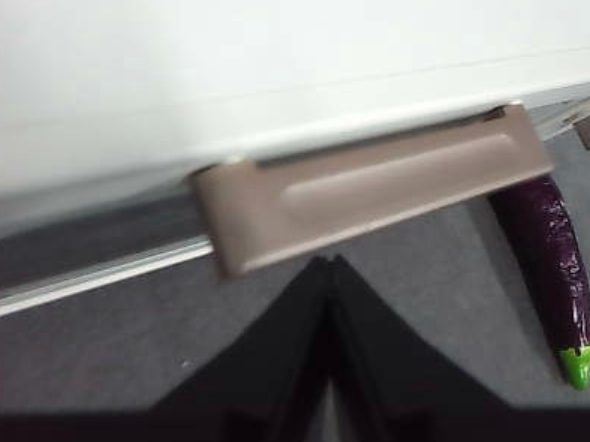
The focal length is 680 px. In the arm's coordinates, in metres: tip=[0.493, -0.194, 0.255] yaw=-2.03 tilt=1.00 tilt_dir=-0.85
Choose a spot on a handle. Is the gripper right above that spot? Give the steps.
Handle: at (274, 212)
Spot straight below the gripper: (265, 339)
Error right in the picture ~ 0.007 m
Error up in the picture ~ 0.036 m
Picture right, in the arm's axes = (cos(yaw), sin(yaw)) = (cos(-2.03), sin(-2.03)) = (-0.443, -0.896)
Picture up, in the arm's axes = (-sin(yaw), cos(yaw)) = (0.896, -0.443)
Move = error right * picture right + error up * picture up = 0.007 * (-0.443, -0.896) + 0.036 * (0.896, -0.443) = (0.029, -0.022) m
New position = tip + move = (0.493, -0.194) + (0.029, -0.022) = (0.522, -0.216) m
Length of the move = sqrt(0.029**2 + (-0.022)**2) = 0.036 m
Lined up (within 0.02 m)? 0.036 >= 0.02, so no
